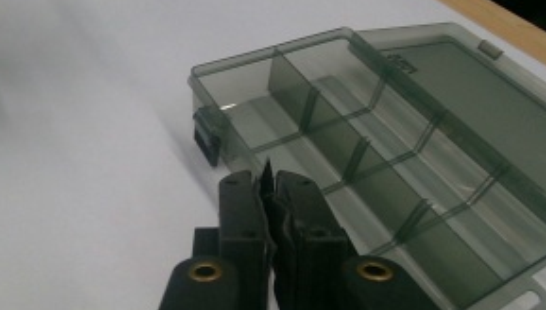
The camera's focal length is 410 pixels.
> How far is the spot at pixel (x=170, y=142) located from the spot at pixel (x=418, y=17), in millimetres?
My estimate is 290 millimetres.
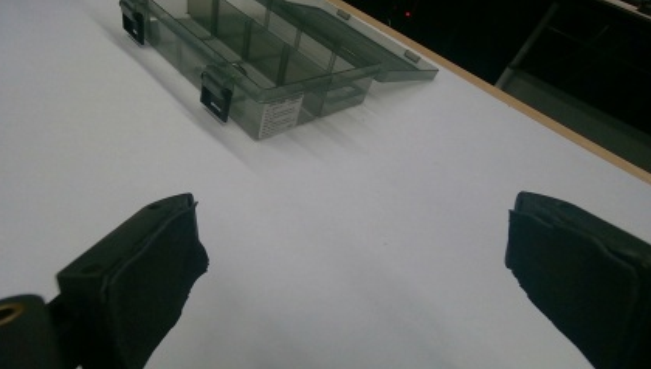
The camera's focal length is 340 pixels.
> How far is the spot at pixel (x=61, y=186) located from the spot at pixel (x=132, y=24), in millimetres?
My estimate is 168 millimetres.
